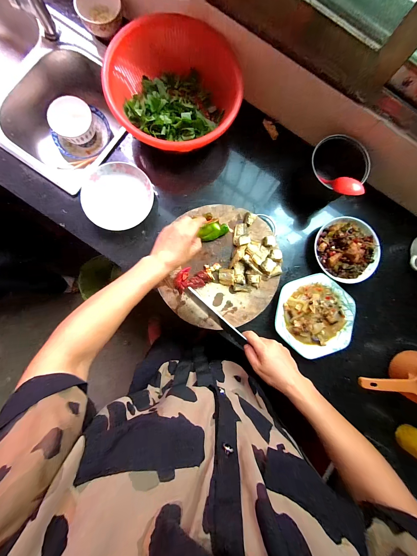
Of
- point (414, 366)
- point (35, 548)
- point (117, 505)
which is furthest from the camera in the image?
point (414, 366)

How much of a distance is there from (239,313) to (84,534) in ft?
1.39

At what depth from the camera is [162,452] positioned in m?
0.21

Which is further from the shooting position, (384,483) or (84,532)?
(384,483)

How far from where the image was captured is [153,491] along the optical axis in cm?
18.4

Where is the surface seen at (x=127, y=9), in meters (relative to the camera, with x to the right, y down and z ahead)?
(-0.211, -0.697, 0.554)

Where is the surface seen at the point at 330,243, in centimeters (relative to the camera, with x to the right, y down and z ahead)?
(31.5, -8.8, 55.2)

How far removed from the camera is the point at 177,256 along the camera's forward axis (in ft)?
1.28

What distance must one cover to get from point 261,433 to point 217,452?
0.07m

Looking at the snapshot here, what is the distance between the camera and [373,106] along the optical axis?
46.3 cm

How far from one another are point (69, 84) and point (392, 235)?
42.85 inches

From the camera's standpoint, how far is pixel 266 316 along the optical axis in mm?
551

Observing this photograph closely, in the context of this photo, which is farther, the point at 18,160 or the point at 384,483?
the point at 18,160

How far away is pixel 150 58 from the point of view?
532 mm

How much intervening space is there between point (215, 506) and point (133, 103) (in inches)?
29.13

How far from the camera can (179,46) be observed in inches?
20.21

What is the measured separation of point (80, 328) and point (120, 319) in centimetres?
5.5

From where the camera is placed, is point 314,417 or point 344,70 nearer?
point 314,417

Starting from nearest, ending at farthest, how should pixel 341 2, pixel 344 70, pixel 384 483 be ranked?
pixel 384 483 < pixel 341 2 < pixel 344 70

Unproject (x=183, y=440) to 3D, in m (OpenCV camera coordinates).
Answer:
(-0.027, 0.176, 0.230)

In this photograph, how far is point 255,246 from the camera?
531 mm

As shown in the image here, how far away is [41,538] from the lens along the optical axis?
147mm

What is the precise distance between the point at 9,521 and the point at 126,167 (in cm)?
60.6
